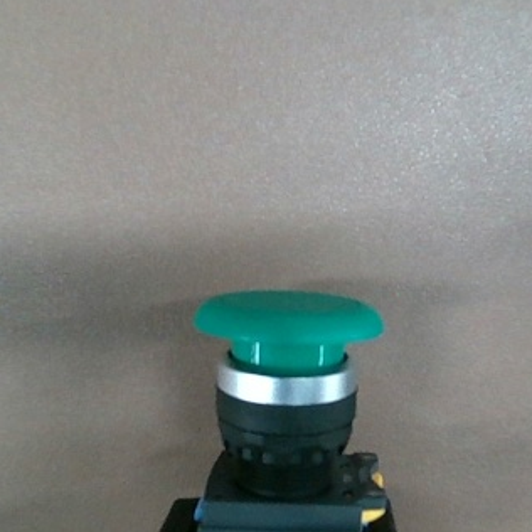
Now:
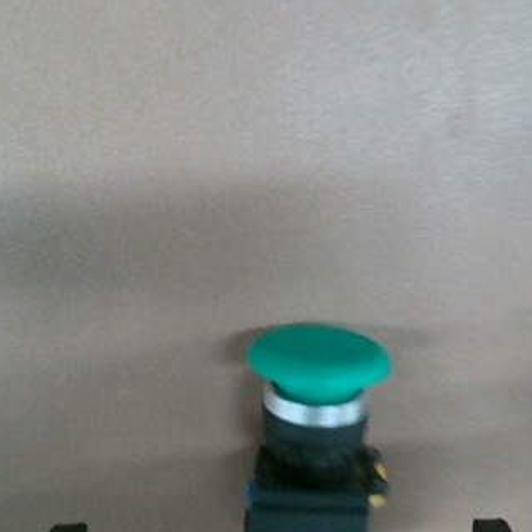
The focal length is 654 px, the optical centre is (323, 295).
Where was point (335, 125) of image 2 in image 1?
[289, 2]
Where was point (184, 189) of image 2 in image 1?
[114, 80]
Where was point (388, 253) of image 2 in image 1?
[354, 155]
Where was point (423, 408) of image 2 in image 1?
[402, 345]
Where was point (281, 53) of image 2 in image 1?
out of view
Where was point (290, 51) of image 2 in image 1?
out of view
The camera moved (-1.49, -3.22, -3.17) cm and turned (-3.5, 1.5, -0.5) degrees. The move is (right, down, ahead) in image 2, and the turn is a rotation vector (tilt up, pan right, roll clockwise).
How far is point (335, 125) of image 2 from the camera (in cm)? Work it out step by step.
Match in image 1: (289, 2)
Lens distortion: small
With the camera's turn undone = (289, 2) rotated by (3.5, -1.5, 0.5) degrees = (273, -48)
Shift in y = -48 - 125 = -173 px
Pixels from centre = -48 - 295 = -343 px
Depth = (focal length * move down - pixels from centre * move ahead) / shift = (654 * (-3.22) - (-343) * (-3.17)) / (-173) = (-2105.88 - 1087.31) / (-173) = -3193.19 / (-173) = 18.5 cm
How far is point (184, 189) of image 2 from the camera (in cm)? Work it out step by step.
Match in image 1: (114, 80)
Lens distortion: small
With the camera's turn undone = (114, 80) rotated by (3.5, -1.5, 0.5) degrees = (92, 31)
Shift in y = 31 - 189 = -158 px
Pixels from centre = 31 - 295 = -264 px
Depth = (focal length * move down - pixels from centre * move ahead) / shift = (654 * (-3.22) - (-264) * (-3.17)) / (-158) = (-2105.88 - 836.88) / (-158) = -2942.76 / (-158) = 18.6 cm
